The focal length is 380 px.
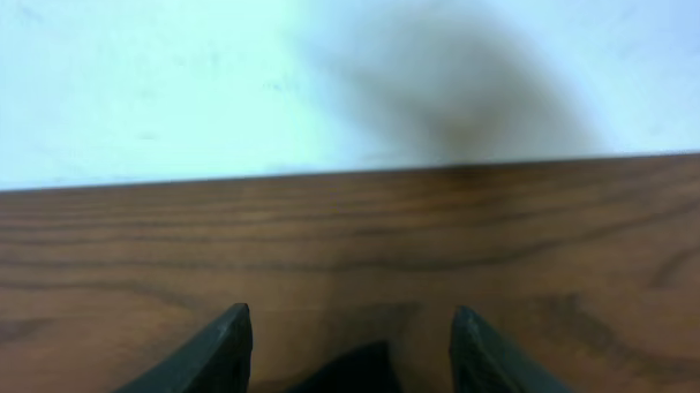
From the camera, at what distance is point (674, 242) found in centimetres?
15.7

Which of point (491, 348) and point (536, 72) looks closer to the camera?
point (491, 348)

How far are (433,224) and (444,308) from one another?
3.7 cm

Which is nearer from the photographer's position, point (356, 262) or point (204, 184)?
point (356, 262)

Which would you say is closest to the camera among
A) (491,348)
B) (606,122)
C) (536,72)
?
(491,348)

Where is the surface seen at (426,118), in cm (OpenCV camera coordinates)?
(3.2, -3.3, 15.7)

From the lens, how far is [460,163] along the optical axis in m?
0.182

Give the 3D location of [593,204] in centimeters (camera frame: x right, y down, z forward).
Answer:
(11.0, 0.4, 16.8)

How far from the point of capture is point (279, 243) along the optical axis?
0.545 feet

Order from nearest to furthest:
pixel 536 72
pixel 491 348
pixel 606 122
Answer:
pixel 491 348, pixel 536 72, pixel 606 122

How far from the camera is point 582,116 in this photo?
158 mm

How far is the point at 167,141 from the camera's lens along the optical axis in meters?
0.161

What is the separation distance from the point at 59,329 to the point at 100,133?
82mm

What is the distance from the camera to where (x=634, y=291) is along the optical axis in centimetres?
14.7

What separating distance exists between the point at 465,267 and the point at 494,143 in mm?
59

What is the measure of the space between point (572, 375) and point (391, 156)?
11.2 centimetres

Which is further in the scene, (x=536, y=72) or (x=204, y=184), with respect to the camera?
(x=204, y=184)

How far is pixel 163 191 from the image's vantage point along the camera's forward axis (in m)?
0.183

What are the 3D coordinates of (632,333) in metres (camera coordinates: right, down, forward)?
(0.107, 0.052, 0.139)

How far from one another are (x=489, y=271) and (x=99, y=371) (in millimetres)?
158

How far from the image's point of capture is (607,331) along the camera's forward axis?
14.0 cm

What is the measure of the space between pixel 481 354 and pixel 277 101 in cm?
11.5

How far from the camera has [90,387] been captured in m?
0.140
